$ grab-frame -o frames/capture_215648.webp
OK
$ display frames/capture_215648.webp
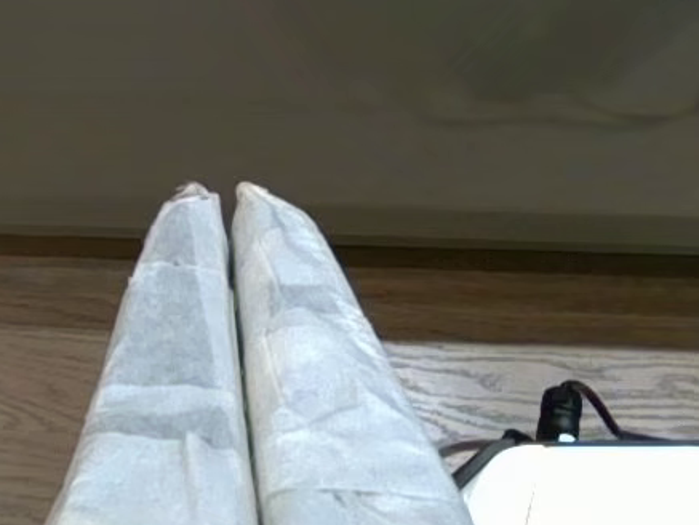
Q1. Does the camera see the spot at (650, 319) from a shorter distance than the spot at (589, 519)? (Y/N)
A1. N

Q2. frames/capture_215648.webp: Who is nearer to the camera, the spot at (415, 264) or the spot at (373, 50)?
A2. Depth-wise, of the spot at (415, 264) and the spot at (373, 50), the nearer is the spot at (373, 50).

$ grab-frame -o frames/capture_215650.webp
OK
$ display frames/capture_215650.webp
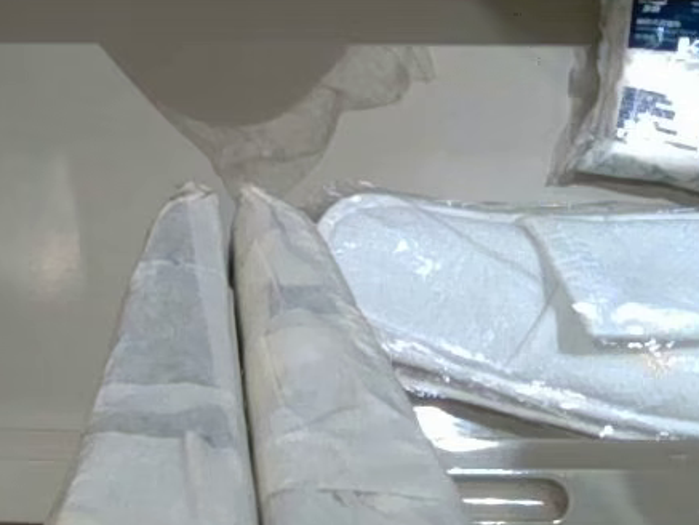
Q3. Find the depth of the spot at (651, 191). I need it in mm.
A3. The z-distance from the camera to the spot at (651, 191) is 570 millimetres.

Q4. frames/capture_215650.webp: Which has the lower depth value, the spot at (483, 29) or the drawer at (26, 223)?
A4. Between the spot at (483, 29) and the drawer at (26, 223), the one more in the foreground is the drawer at (26, 223).

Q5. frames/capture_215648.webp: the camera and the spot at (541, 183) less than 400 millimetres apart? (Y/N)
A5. N

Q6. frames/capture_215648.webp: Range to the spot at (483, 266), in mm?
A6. The estimated depth of the spot at (483, 266) from the camera is 991 millimetres.

